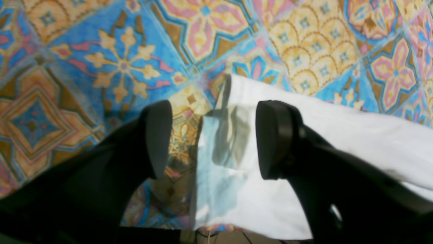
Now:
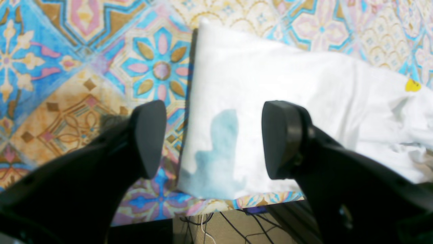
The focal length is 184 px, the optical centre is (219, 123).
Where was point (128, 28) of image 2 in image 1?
[230, 53]
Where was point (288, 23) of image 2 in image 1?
[367, 63]
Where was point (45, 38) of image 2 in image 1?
[165, 54]
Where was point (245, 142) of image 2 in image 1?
hidden
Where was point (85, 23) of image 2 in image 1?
[198, 46]
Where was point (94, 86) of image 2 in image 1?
[194, 100]
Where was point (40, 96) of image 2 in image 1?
[149, 103]
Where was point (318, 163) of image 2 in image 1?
on the gripper
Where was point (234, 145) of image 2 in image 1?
hidden
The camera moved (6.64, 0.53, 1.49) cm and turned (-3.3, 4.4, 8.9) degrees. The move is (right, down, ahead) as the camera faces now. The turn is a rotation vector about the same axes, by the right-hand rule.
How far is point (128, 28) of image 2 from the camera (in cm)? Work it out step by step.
Match in image 1: (230, 53)
Lens distortion: small
With the camera's turn undone = (230, 53) rotated by (3.3, -4.4, -8.9) degrees = (204, 41)
Disparity in x = 204 − 128 = 76 px
Pixels from centre = 204 − 219 = -15 px
Depth = (focal length × move right − pixels from centre × move ahead) ÷ disparity = (184 × 6.64 − (-15) × 1.49) ÷ 76 = (1221.76 − (-22.35)) ÷ 76 = 1244.11 ÷ 76 = 16.4 cm
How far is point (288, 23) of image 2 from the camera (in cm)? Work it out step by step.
Match in image 1: (367, 63)
Lens distortion: small
With the camera's turn undone = (367, 63) rotated by (3.3, -4.4, -8.9) degrees = (337, 34)
Disparity in x = 337 − 288 = 49 px
Pixels from centre = 337 − 219 = 118 px
Depth = (focal length × move right − pixels from centre × move ahead) ÷ disparity = (184 × 6.64 − 118 × 1.49) ÷ 49 = (1221.76 − 175.82) ÷ 49 = 1045.94 ÷ 49 = 21.3 cm
